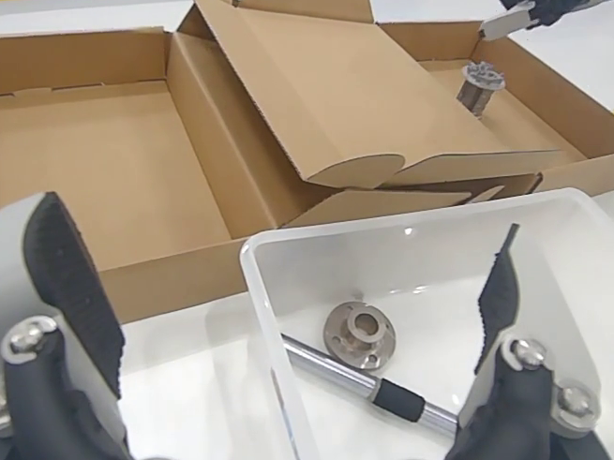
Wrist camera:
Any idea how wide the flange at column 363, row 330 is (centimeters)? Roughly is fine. Looks like 6 cm.
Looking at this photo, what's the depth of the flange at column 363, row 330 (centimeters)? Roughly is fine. I'd estimate 35 cm.
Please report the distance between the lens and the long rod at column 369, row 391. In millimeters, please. About 324 mm from the camera.
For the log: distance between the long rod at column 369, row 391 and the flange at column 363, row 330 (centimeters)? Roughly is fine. I'd say 4 cm.
